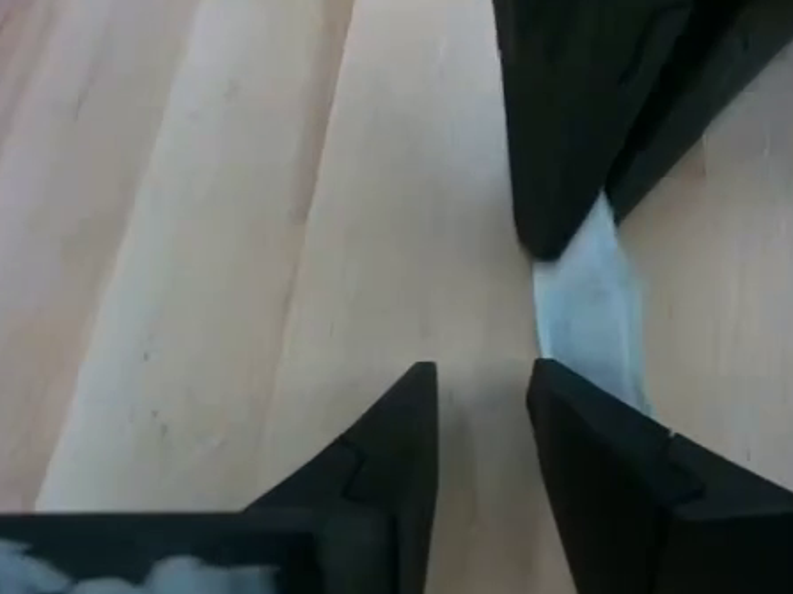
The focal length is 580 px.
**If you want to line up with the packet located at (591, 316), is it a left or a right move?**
right

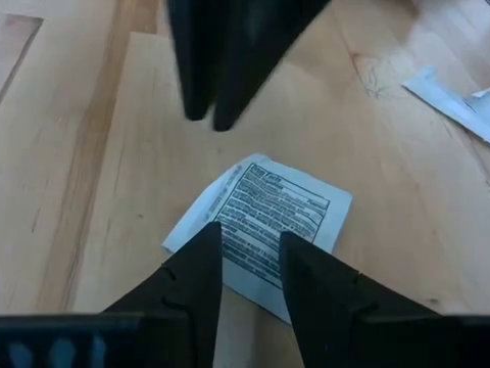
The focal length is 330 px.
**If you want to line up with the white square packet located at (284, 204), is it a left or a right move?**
right

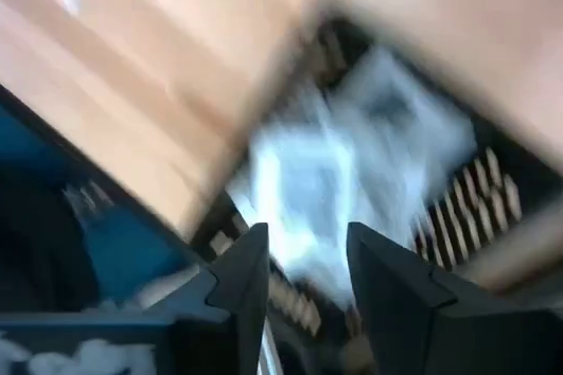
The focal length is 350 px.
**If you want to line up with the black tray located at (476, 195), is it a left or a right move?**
right

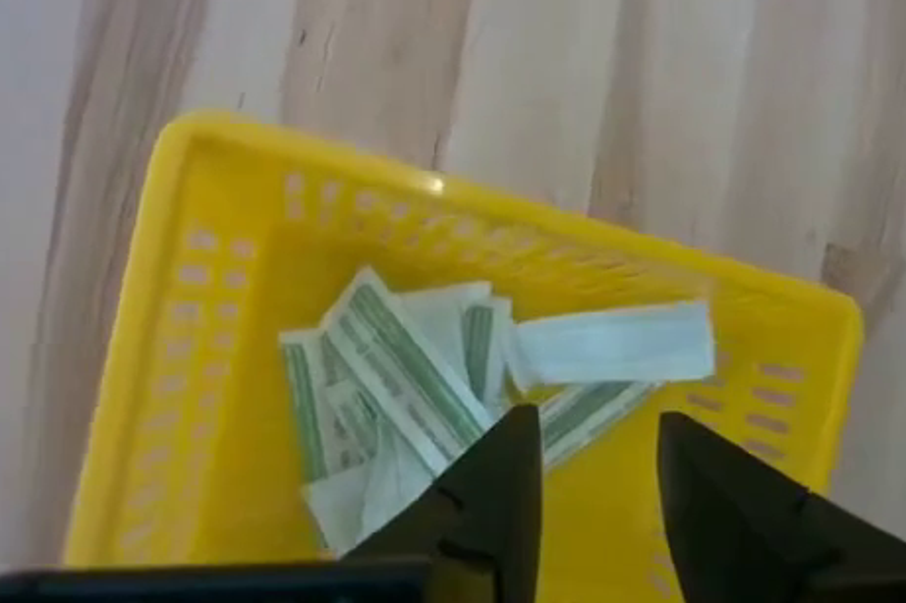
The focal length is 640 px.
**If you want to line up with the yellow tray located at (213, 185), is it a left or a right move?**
left

